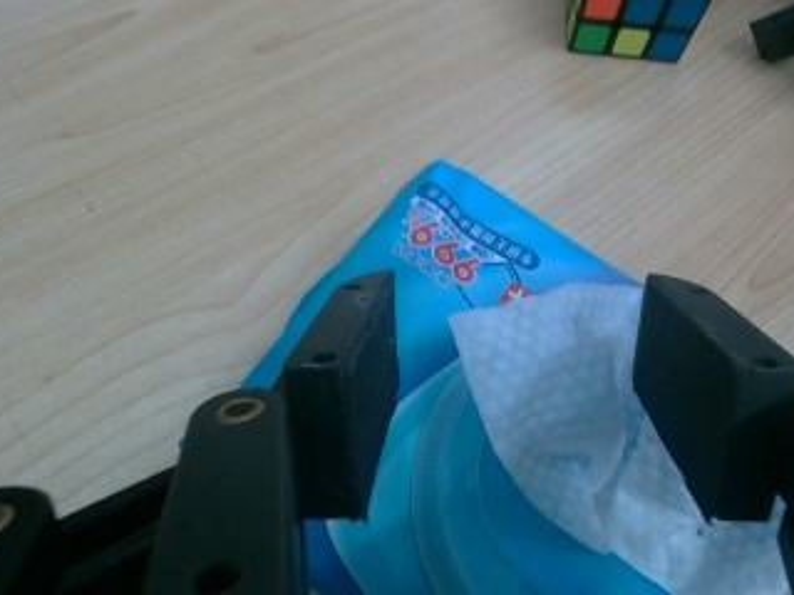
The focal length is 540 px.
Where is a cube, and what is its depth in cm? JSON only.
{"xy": [616, 28], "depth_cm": 24.9}
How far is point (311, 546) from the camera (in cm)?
11.1
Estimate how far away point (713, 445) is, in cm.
7.8
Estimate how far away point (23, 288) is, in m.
0.201
